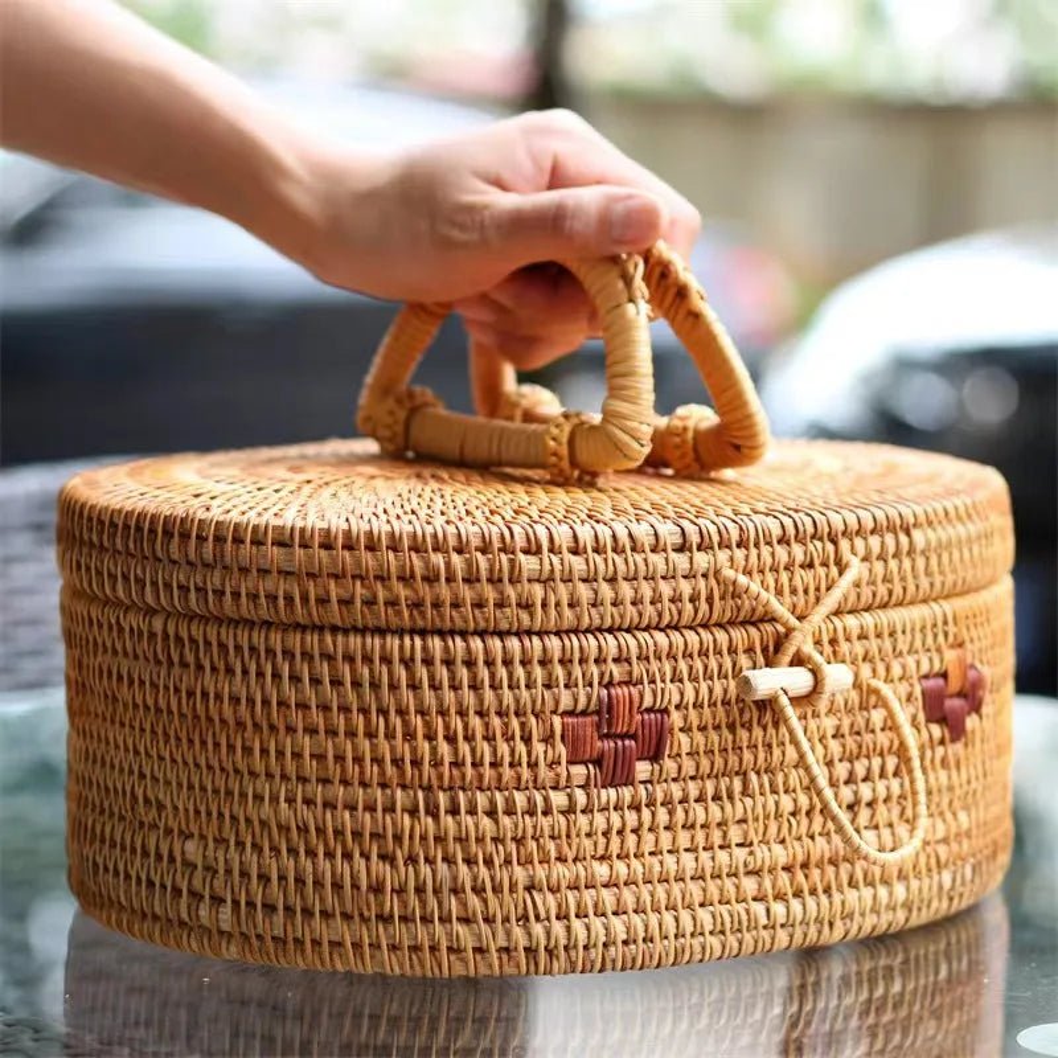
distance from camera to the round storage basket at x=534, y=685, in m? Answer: I'd estimate 0.762 m.
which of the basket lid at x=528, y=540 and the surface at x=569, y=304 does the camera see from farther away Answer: It would be the surface at x=569, y=304.
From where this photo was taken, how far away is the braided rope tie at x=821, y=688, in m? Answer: About 0.784 m from the camera.
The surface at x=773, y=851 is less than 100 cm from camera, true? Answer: yes
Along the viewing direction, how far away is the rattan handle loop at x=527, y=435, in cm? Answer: Depth: 85.0 cm.
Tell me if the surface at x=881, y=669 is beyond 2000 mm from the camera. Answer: no
